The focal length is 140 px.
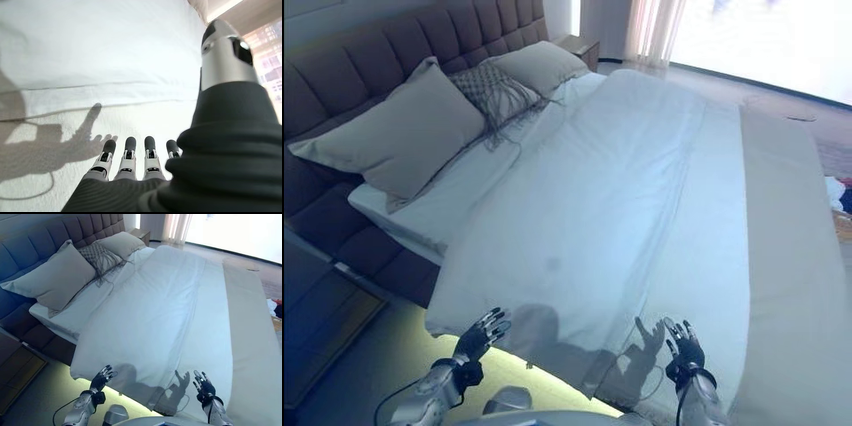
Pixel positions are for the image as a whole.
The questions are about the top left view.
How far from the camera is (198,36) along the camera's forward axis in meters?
0.561

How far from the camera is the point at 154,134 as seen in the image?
30.5 centimetres

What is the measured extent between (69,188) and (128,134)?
0.479 feet

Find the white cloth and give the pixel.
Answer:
(88,53)

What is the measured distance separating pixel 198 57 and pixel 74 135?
1.600 ft

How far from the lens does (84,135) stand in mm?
276

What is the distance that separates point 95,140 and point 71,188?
93mm

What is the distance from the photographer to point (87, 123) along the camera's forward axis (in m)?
0.279

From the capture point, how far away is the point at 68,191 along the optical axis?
25.4 centimetres

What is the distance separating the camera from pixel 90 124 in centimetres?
28.0

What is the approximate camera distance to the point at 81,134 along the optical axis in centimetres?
27.5

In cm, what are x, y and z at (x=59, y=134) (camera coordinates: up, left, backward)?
(-5.3, 15.9, -26.8)

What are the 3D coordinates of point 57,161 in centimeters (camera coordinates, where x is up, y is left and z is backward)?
(-10.3, 15.9, -25.9)

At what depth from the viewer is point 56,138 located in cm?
26.6
